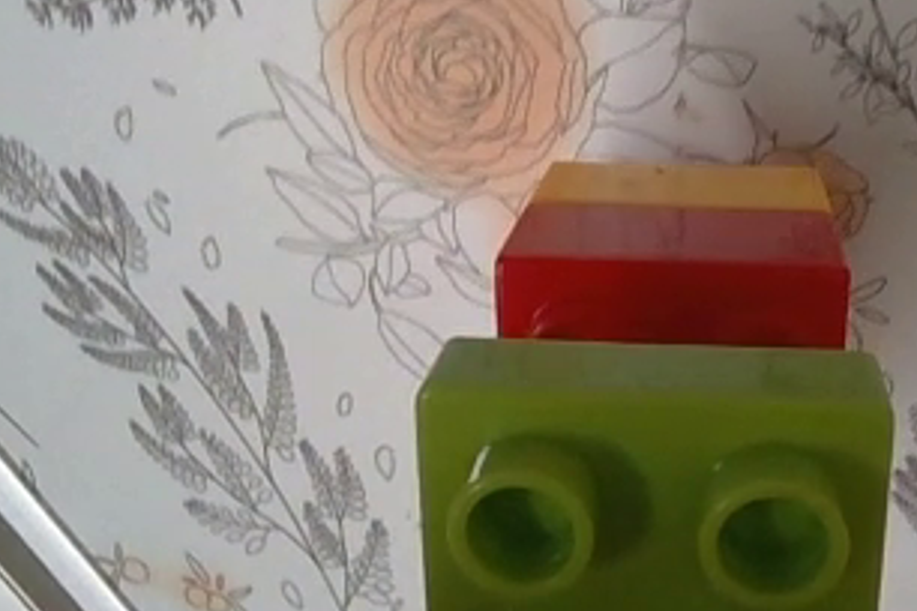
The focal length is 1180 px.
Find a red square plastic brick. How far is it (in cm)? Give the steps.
Position in the image: (585, 274)
Edge pixels: (499, 268), (849, 281)
Size in the image = sqrt((849 - 499)^2 + (281 - 268)^2) = 350 px
Actual size: about 2.9 cm
Depth = focal length * actual size / size in the image = 1180 * 2.9 / 350 = 9.8 cm
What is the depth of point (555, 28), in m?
0.177
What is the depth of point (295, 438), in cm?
20.9
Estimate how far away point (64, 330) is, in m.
0.203
